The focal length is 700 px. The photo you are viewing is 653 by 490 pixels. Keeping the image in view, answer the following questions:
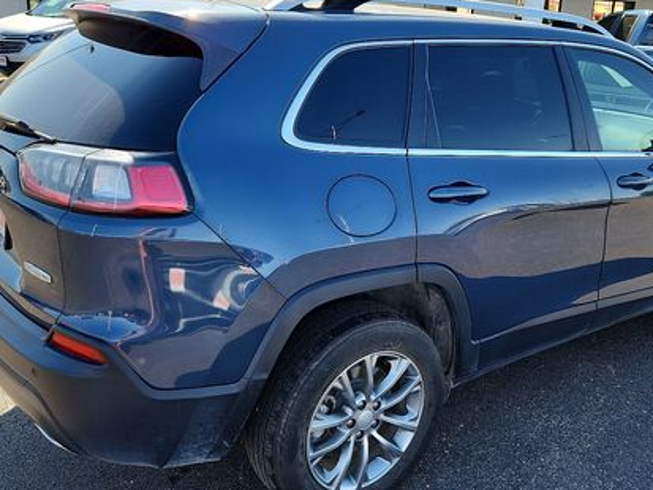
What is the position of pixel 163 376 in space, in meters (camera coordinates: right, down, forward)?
(-0.48, 0.39, 2.14)

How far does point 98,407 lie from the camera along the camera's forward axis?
215 cm

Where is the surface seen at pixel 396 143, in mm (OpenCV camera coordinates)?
(251, -366, 2477)

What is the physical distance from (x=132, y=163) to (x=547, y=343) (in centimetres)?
207

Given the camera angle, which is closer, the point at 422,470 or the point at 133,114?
the point at 133,114

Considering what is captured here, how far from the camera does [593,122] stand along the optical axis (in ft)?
10.2

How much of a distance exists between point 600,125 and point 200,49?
6.35 ft

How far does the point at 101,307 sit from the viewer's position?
2092 mm

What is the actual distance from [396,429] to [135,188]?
1.37 m

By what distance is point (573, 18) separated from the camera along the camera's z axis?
3145 mm

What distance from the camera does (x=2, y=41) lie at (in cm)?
1231

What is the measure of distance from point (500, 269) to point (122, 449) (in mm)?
1520

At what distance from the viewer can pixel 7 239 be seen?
246 cm

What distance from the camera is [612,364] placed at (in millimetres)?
3823

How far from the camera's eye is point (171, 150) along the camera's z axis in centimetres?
207

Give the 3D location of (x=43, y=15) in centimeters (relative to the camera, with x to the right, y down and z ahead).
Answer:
(-544, -445, 1374)

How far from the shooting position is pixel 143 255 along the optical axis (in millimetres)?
2044

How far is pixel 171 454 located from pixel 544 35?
89.7 inches

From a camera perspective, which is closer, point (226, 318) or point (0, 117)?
point (226, 318)

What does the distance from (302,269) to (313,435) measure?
0.64m

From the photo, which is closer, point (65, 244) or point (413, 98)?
point (65, 244)
